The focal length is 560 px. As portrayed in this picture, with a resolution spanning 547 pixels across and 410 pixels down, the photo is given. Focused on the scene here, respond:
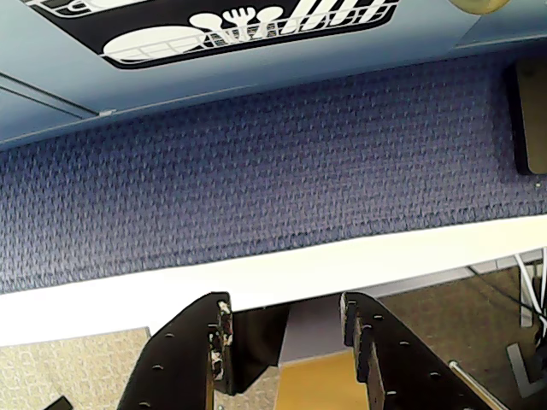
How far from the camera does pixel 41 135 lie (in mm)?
320

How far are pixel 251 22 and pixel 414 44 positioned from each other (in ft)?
0.333

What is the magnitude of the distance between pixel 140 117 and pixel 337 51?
12.5 cm

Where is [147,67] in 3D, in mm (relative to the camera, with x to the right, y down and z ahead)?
(-65, -60, 248)

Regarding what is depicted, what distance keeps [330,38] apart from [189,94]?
0.306 feet

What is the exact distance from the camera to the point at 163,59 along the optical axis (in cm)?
24.0

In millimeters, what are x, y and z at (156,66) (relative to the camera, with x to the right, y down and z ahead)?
(-61, -61, 248)

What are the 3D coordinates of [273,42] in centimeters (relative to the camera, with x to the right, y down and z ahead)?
(-0.9, -7.0, 24.4)

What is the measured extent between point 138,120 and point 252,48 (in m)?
0.109

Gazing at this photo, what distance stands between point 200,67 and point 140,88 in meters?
0.036

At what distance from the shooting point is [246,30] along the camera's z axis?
223 millimetres

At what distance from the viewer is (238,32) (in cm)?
22.4

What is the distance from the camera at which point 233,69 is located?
27.3 centimetres

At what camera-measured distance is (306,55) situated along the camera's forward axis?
0.272 m

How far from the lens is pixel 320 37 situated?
247 mm

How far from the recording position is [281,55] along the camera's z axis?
26.4cm

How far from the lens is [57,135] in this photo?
0.326 m
